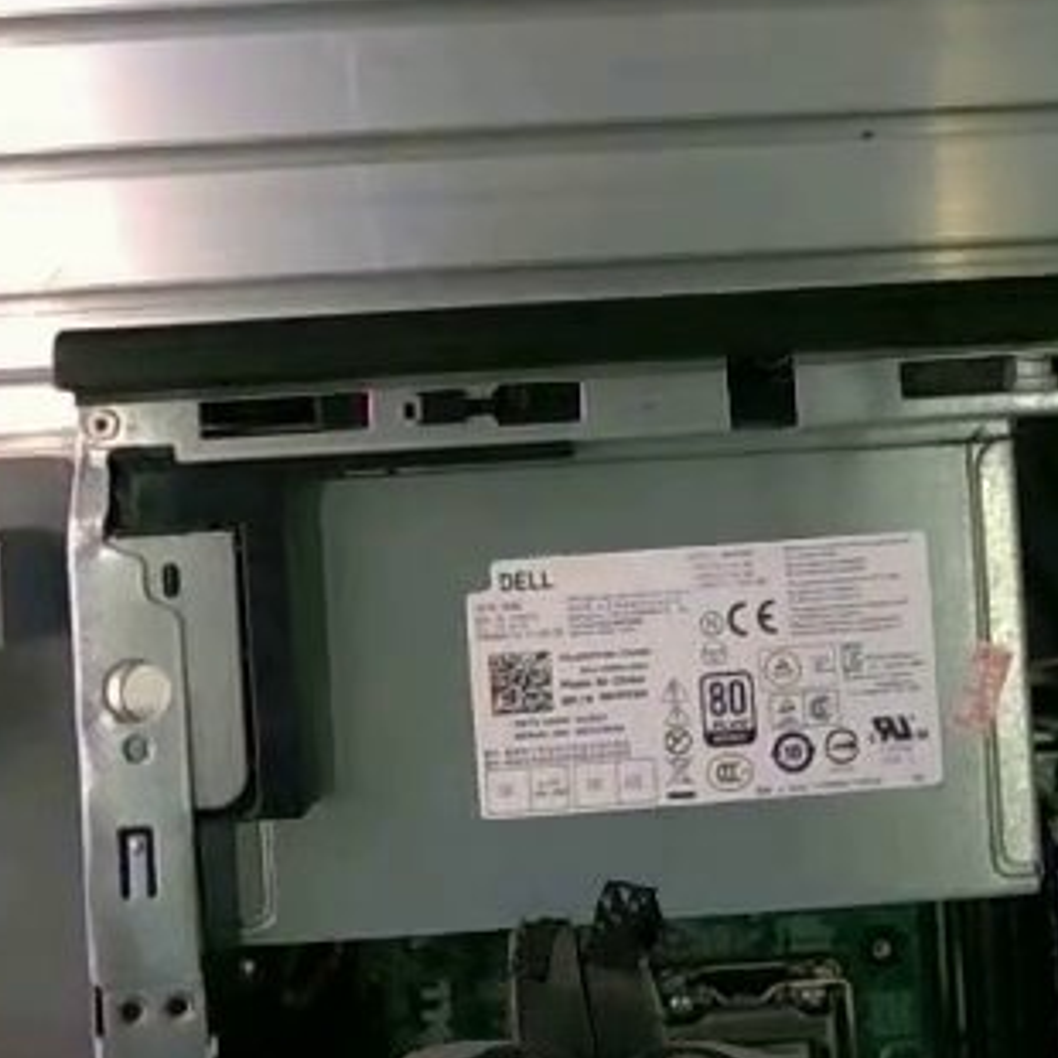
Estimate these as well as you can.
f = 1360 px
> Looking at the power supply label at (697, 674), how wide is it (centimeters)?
4.2
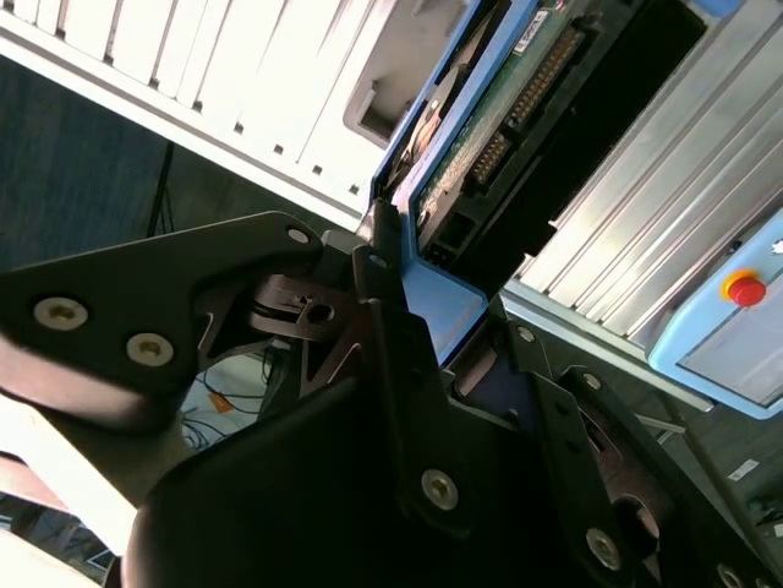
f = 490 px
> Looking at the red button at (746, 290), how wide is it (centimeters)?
2.9
